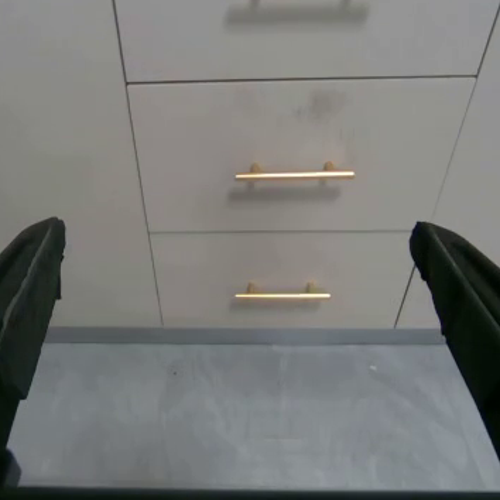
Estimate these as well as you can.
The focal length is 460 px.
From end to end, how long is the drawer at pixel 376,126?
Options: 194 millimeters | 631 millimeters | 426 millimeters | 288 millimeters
426 millimeters
